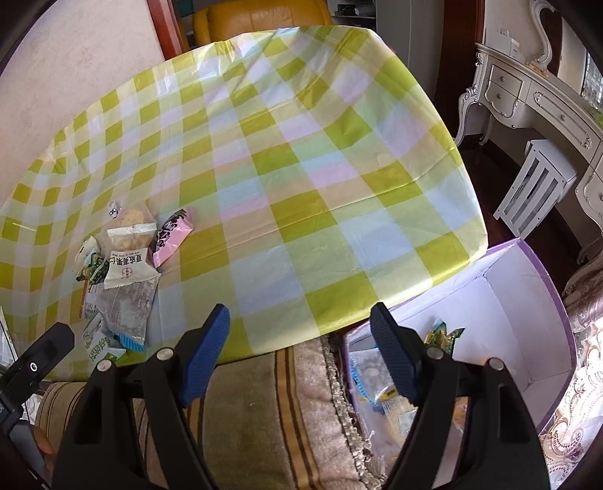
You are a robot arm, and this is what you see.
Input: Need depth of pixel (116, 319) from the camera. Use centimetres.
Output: 16.3
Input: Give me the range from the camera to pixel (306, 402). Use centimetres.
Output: 14.2
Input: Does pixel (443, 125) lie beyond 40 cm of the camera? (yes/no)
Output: No
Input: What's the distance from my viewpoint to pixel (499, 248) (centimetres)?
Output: 22.6
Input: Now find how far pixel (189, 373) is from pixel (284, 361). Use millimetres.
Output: 123
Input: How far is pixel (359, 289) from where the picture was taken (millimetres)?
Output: 195
